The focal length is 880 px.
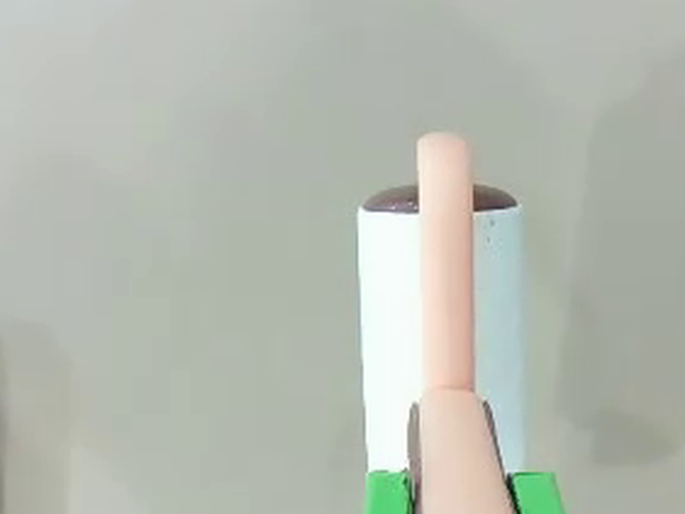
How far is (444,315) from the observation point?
182mm

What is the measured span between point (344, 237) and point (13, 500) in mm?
256

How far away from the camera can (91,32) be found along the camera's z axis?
466 mm

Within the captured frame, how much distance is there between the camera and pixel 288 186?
1.271 ft

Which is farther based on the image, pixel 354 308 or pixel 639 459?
pixel 354 308

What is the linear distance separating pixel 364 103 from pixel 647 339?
155 mm

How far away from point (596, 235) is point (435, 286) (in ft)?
0.506

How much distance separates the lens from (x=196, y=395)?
1.323 feet

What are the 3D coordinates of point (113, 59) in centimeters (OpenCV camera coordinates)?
(-12.4, -10.5, 45.4)

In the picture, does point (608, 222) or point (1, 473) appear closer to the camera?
point (608, 222)

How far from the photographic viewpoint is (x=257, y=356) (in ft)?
1.272

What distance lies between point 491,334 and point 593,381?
12.9 centimetres

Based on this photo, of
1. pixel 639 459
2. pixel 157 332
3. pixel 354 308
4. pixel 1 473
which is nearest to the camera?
pixel 639 459

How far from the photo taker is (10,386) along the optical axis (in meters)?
0.472

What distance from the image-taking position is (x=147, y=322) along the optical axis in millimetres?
422

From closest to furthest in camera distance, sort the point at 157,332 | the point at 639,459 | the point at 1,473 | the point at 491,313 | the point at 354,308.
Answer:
the point at 491,313, the point at 639,459, the point at 354,308, the point at 157,332, the point at 1,473

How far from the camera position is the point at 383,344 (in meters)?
0.205

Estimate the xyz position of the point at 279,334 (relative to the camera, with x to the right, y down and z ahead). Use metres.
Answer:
(-0.028, 0.034, 0.383)

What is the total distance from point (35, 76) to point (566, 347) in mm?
341

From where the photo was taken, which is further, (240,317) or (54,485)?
(54,485)

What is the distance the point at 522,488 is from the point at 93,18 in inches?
15.91

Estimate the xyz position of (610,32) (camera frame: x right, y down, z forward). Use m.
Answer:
(0.101, -0.088, 0.322)

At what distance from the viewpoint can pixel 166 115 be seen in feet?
1.408
